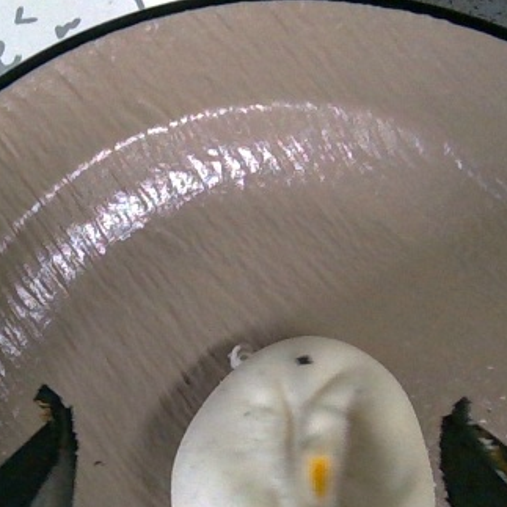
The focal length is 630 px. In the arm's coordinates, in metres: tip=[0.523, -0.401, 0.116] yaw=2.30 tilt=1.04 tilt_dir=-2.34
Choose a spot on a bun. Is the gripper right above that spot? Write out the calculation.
Bun: pixel (305, 488)
Going straight down, the gripper lands at: (253, 473)
Gap right in the image ~ 0.010 m
Gap up in the image ~ -0.004 m
Image right, in the arm's axes = (cos(yaw), sin(yaw)) = (cos(2.30), sin(2.30)) = (-0.666, 0.746)
Image up, in the arm's axes = (-sin(yaw), cos(yaw)) = (-0.746, -0.666)
Move = gap right * image right + gap up * image up = 0.010 * (-0.666, 0.746) + (-0.004) * (-0.746, -0.666) = (-0.004, 0.010) m
Goal = tip + move = (0.523, -0.401) + (-0.004, 0.010) = (0.519, -0.391) m
Length of the move = sqrt((-0.004)**2 + 0.010**2) = 0.011 m
Lined up (within 0.02 m)? 0.011 < 0.02, so yes
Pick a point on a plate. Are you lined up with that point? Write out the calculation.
Plate: pixel (322, 186)
Going straight down, the gripper lands at: (253, 473)
Gap right in the image ~ 0.021 m
Gap up in the image ~ 0.079 m
Image right, in the arm's axes = (cos(yaw), sin(yaw)) = (cos(2.30), sin(2.30)) = (-0.666, 0.746)
Image up, in the arm's axes = (-sin(yaw), cos(yaw)) = (-0.746, -0.666)
Move = gap right * image right + gap up * image up = 0.021 * (-0.666, 0.746) + 0.079 * (-0.746, -0.666) = (-0.073, -0.037) m
Goal = tip + move = (0.523, -0.401) + (-0.073, -0.037) = (0.450, -0.438) m
Length of the move = sqrt((-0.073)**2 + (-0.037)**2) = 0.082 m
Lined up (within 0.02 m)? 0.082 >= 0.02, so no
